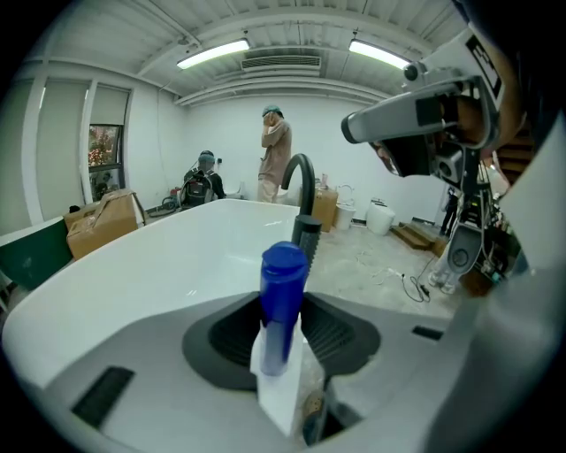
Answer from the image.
how far away is the spot at pixel column 266, row 192 from the spot at pixel column 158, row 210
(in metres) Number only. Answer: 2.69
Does the spot at pixel column 158, row 210 lie farther from the camera than the spot at pixel column 266, row 192? Answer: yes
Guess how far the spot at pixel column 382, row 221 is from the lens. (in metres) Number only. Answer: 2.06
